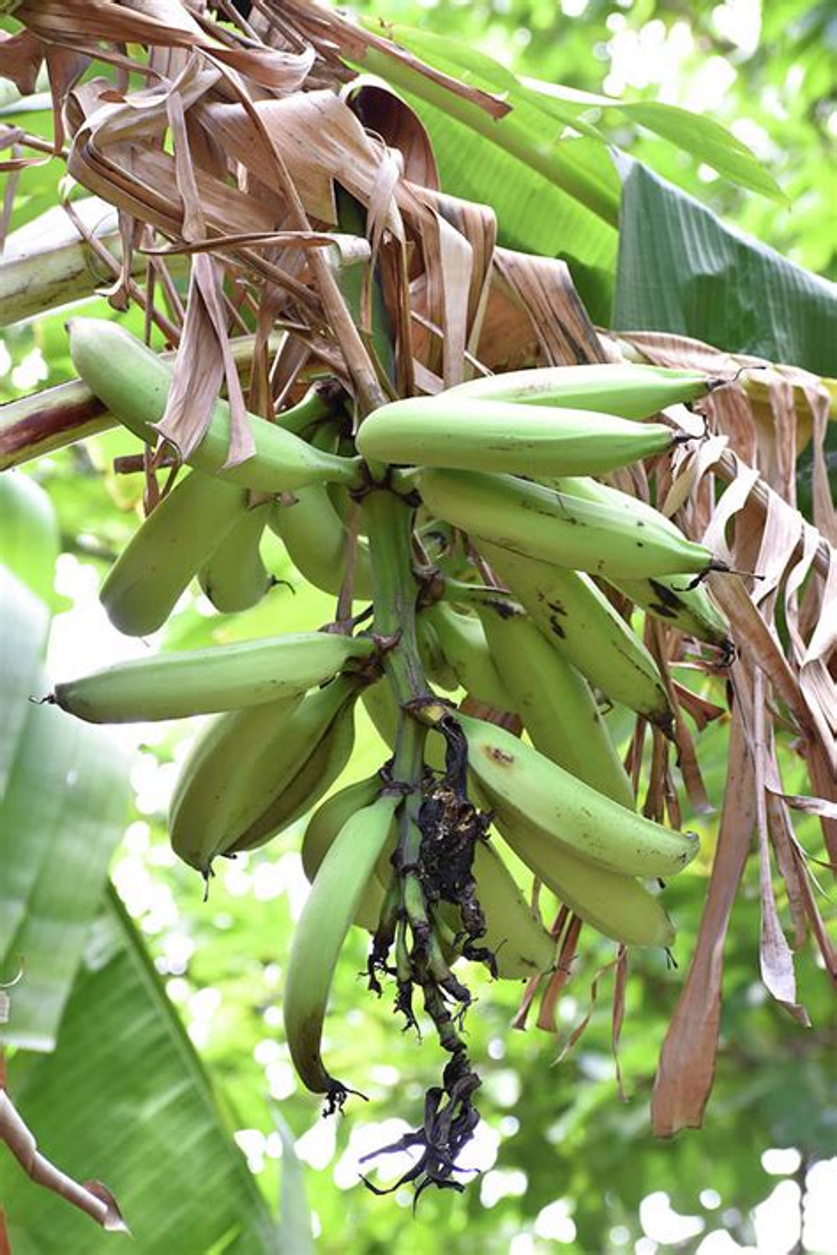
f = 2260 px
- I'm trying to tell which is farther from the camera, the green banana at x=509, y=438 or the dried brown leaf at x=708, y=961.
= dried brown leaf
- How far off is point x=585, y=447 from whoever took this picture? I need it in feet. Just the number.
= 4.2
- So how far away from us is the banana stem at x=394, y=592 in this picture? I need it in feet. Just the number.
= 4.6
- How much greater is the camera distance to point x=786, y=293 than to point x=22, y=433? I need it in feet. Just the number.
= 2.2
